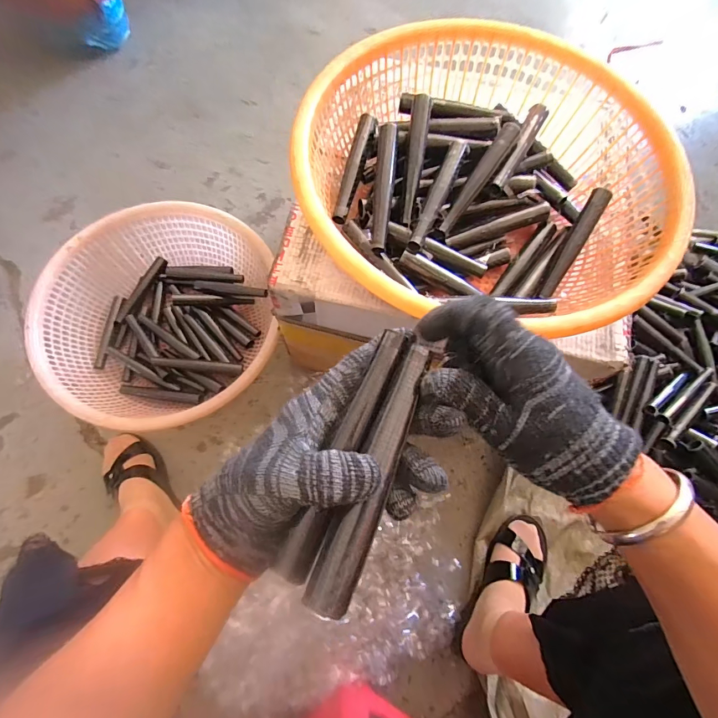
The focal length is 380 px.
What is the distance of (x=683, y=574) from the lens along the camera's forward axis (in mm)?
196

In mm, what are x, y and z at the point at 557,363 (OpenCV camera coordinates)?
(107, 2, 207)

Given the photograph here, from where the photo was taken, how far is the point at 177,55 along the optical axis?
97.2 cm

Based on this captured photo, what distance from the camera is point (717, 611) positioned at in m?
0.19

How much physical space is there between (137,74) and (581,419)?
124.2 cm

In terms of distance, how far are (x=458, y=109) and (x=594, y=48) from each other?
904 millimetres

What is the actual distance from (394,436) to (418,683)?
603 millimetres

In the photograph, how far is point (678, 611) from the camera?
8.05 inches

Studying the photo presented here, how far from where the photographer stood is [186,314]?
2.403 ft

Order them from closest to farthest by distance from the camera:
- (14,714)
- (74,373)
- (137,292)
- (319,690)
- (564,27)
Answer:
1. (14,714)
2. (319,690)
3. (74,373)
4. (137,292)
5. (564,27)

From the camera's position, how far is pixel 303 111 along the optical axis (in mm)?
395

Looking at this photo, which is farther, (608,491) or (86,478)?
(86,478)

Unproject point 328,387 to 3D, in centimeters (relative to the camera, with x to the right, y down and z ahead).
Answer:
(-1.9, 1.7, 23.2)

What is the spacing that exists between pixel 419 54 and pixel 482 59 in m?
0.08

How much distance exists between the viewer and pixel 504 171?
45.4 centimetres

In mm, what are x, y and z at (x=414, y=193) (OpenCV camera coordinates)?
(64, -193, 447)

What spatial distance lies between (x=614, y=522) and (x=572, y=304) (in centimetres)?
31.7

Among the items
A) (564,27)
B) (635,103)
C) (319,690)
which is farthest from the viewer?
(564,27)

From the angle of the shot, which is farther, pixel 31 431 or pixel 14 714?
pixel 31 431

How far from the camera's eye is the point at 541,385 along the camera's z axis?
201 millimetres

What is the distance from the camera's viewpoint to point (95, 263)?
0.70m

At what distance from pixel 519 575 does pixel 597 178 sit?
569mm
